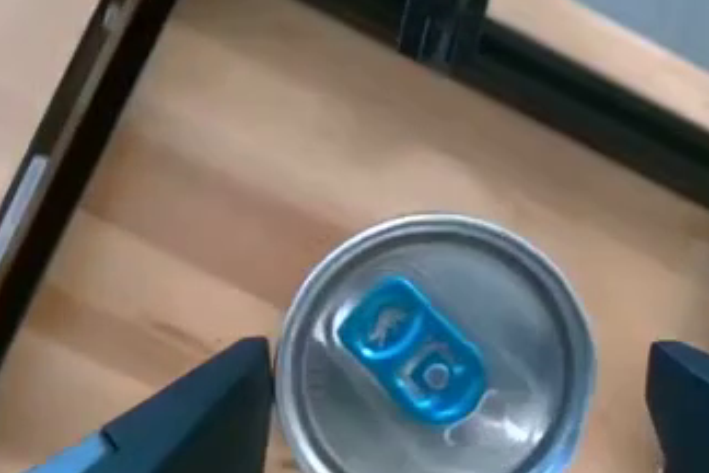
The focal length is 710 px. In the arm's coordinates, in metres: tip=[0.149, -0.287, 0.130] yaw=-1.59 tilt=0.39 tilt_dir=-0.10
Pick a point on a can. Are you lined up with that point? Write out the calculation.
Can: at (436, 353)
Spot straight below the gripper: (471, 362)
Error right in the picture: about -0.005 m
Error up in the picture: about 0.002 m
Picture right, in the arm's axes = (cos(yaw), sin(yaw)) = (cos(-1.59), sin(-1.59)) = (-0.019, -1.000)
Picture up, in the arm's axes = (-sin(yaw), cos(yaw)) = (1.000, -0.019)
Move = error right * picture right + error up * picture up = -0.005 * (-0.019, -1.000) + 0.002 * (1.000, -0.019) = (0.002, 0.005) m
New position = tip + move = (0.149, -0.287) + (0.002, 0.005) = (0.151, -0.282) m
Length of the move = sqrt(0.002^2 + 0.005^2) = 0.005 m
Lined up (within 0.02 m)? 0.005 < 0.02, so yes
